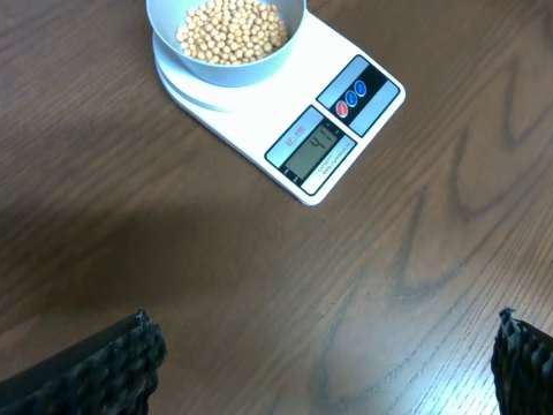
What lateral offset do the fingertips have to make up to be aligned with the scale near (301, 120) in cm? Probably 2.7 cm left.
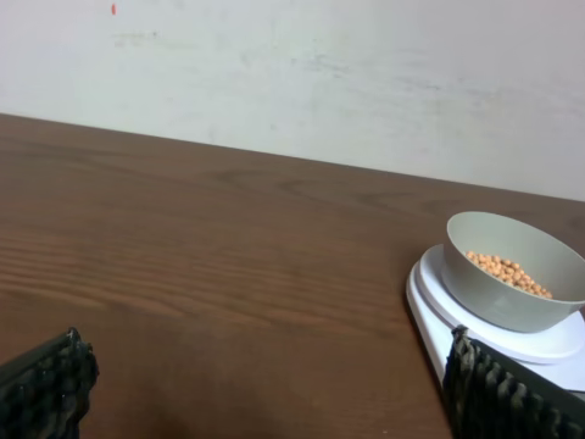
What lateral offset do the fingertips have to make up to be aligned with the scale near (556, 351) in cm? Probably 22.4 cm right.
